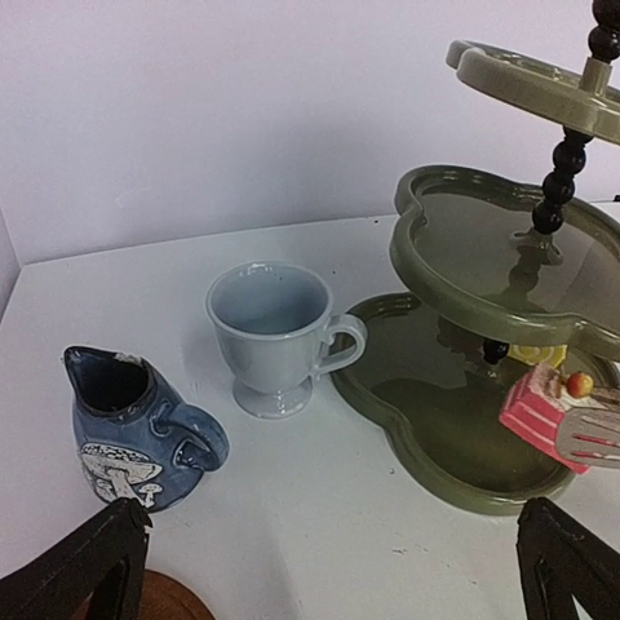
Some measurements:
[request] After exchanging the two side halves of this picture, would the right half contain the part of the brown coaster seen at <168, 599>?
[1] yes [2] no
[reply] [1]
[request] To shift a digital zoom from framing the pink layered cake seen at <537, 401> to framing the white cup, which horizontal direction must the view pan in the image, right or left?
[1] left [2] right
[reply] [1]
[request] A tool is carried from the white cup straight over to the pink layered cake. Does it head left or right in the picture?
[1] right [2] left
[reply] [1]
